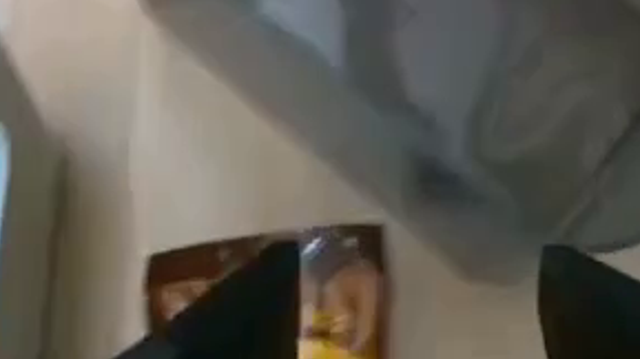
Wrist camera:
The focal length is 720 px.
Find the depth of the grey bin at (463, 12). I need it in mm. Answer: 263 mm
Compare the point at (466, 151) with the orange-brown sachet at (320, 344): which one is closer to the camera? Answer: the orange-brown sachet at (320, 344)
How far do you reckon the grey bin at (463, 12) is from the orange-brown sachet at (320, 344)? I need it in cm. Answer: 13.4 cm
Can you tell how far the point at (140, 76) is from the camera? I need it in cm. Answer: 25.3 cm
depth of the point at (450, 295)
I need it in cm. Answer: 22.9 cm
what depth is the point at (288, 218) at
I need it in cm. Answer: 23.7 cm
